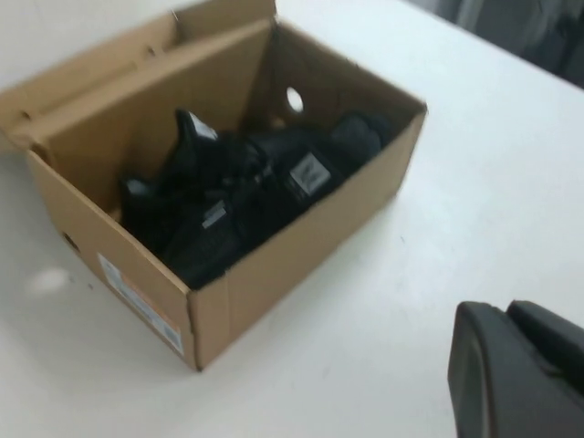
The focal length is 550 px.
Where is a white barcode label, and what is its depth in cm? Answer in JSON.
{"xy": [120, 283], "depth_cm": 49.9}
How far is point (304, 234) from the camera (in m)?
0.490
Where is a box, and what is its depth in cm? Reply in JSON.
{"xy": [89, 120], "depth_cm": 51.8}
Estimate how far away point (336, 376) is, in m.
0.502
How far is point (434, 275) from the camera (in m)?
0.581
